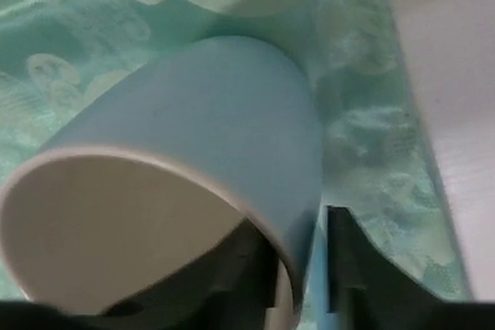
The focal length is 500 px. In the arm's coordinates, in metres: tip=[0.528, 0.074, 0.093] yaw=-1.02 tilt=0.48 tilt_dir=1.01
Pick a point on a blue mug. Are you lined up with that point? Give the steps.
Blue mug: at (204, 142)
Spot straight below the gripper: (302, 216)
Error right in the picture ≈ -0.018 m
Error up in the picture ≈ 0.031 m
Picture right, in the arm's axes = (cos(yaw), sin(yaw)) = (cos(-1.02), sin(-1.02)) = (0.523, -0.852)
Picture up, in the arm's axes = (-sin(yaw), cos(yaw)) = (0.852, 0.523)
Move = error right × picture right + error up × picture up = -0.018 × (0.523, -0.852) + 0.031 × (0.852, 0.523) = (0.017, 0.032) m
Goal = tip + move = (0.528, 0.074) + (0.017, 0.032) = (0.545, 0.106) m
Length of the move = √(0.017² + 0.032²) = 0.036 m
Lined up (within 0.02 m)? 0.036 ≥ 0.02, so no
